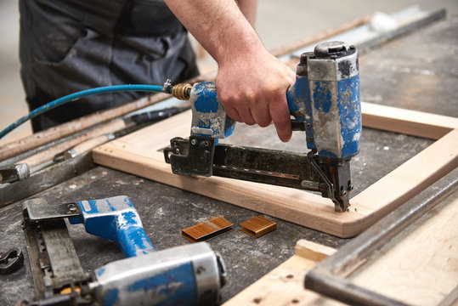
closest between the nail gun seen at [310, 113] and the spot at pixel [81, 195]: the nail gun seen at [310, 113]
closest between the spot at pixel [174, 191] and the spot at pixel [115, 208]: the spot at pixel [115, 208]
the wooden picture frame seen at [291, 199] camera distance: 964 mm
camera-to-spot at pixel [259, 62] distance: 945 mm
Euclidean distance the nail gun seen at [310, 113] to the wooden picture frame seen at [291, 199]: 120 mm
